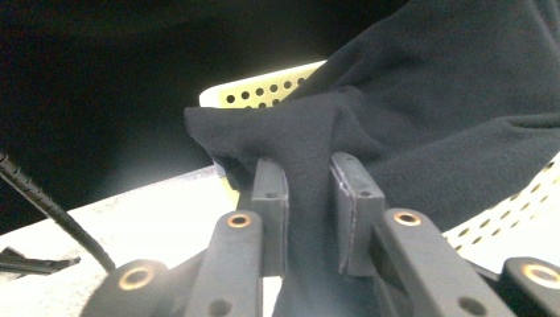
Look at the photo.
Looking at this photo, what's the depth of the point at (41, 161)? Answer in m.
1.023 metres or so.
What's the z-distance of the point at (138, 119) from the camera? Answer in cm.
It's roughly 101.3 centimetres from the lens.
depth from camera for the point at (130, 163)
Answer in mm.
Around 1117 millimetres.
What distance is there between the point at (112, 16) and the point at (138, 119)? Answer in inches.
Estimated: 13.2 inches.
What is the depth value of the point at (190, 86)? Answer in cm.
It's roughly 98.2 centimetres from the lens.
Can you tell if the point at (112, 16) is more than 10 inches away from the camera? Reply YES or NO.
YES
